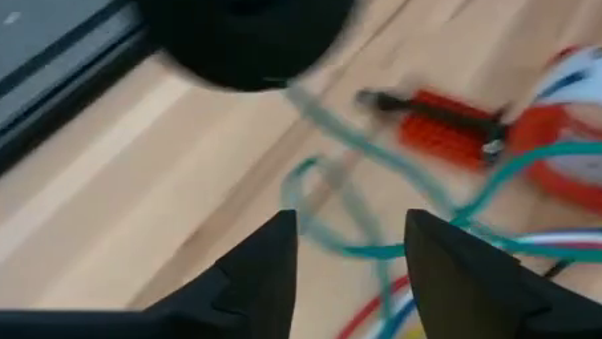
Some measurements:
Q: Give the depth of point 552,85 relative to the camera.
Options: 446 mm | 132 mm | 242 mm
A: 242 mm
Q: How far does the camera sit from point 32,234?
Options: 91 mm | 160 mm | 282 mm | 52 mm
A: 282 mm
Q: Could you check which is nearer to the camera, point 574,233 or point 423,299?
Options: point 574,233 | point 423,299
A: point 423,299
